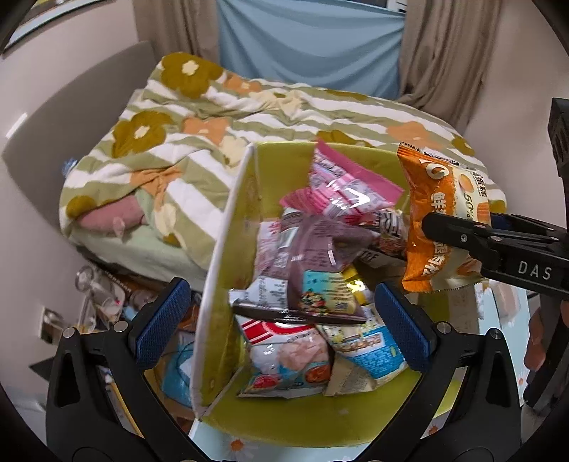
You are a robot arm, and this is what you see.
How far from the camera would you say pixel (293,234) is? A rough figure will do. -> Somewhere near 0.19 m.
From the camera, how far is the pink packet seen at (337,191)? A rough figure will do. -> 0.23 m.
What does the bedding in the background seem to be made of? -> Soft patterned fabric
So how far away from us is the yellow-green box seen at (227,227) in this picture? A rough figure will do. -> Somewhere near 0.19 m.
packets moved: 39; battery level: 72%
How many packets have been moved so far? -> 39 packets have been moved so far.
I want to know how far pixel (188,137) is from the camera. A rough figure will do. -> The camera is 0.67 m from pixel (188,137).
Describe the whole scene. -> A black gripper is holding an orange packet above an open yellow-green box that contains several colourful packets. Behind the box is a bed with striped, flowered bedding, and curtains hang at the back of the room. Various items are cluttered on the left side near the bed.
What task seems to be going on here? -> Moving snack packets with a gripper
